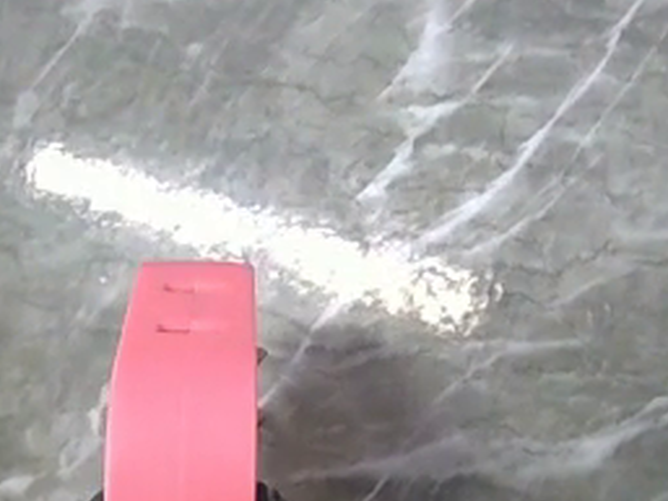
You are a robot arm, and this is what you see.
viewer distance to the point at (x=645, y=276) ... 0.169 m.
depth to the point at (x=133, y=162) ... 0.196 m.
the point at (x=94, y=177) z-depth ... 0.198 m.
